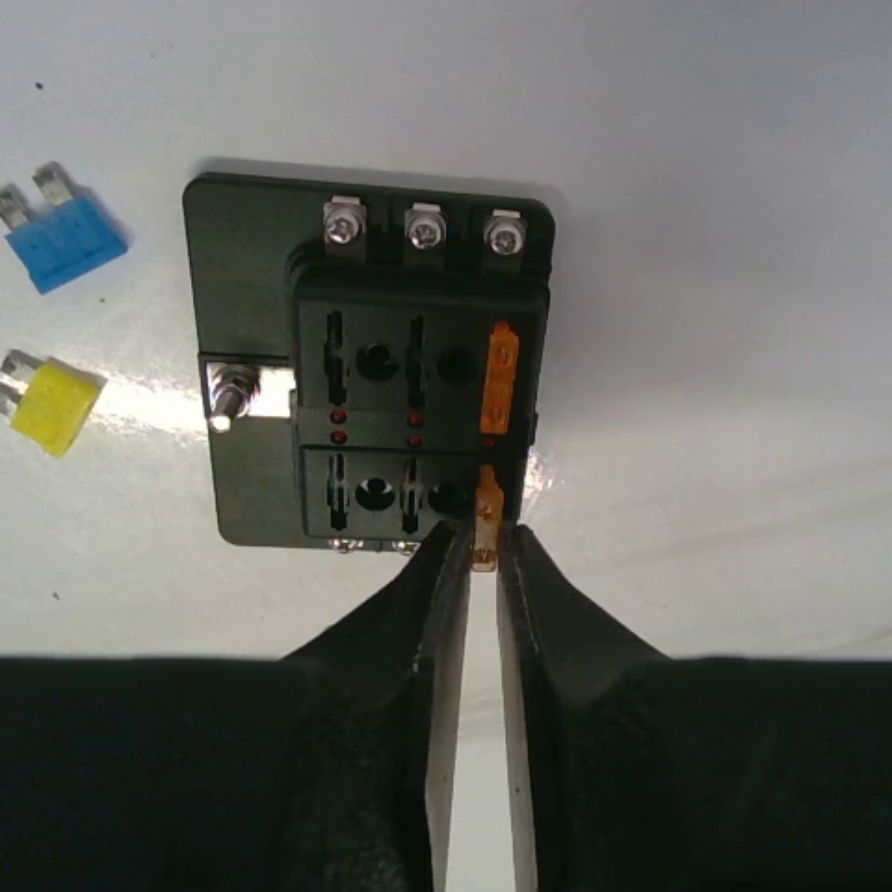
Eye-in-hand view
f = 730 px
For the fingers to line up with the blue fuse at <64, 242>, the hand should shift 8 centimeters left.
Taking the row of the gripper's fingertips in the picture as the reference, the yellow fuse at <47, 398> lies above it.
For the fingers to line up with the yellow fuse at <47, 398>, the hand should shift 9 centimeters left.
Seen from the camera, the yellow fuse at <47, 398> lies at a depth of 15 centimeters.
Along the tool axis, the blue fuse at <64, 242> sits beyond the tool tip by 4 centimeters.
